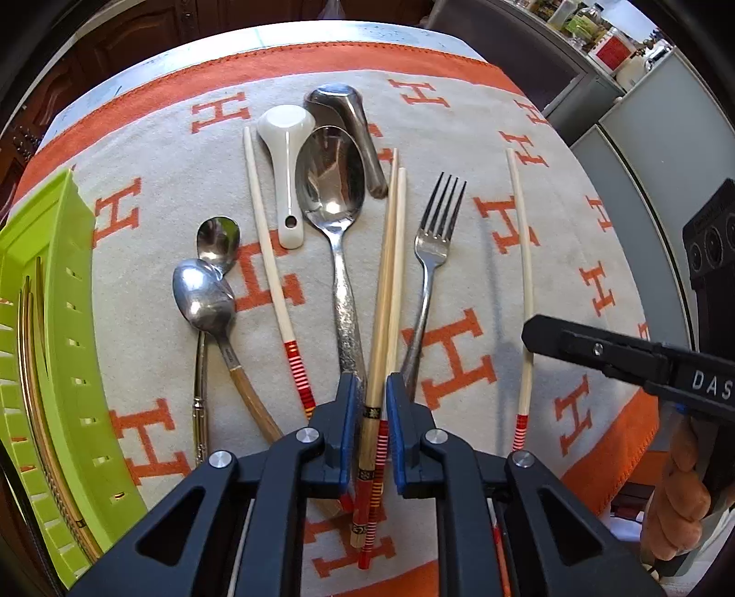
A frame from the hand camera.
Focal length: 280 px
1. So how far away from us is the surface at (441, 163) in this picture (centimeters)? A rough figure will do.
18
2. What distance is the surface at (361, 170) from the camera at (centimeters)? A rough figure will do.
15
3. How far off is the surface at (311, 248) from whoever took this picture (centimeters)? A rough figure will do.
15
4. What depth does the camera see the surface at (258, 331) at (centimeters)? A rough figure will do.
13
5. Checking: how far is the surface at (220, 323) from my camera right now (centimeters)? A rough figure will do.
12
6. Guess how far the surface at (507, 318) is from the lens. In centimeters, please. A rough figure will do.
16
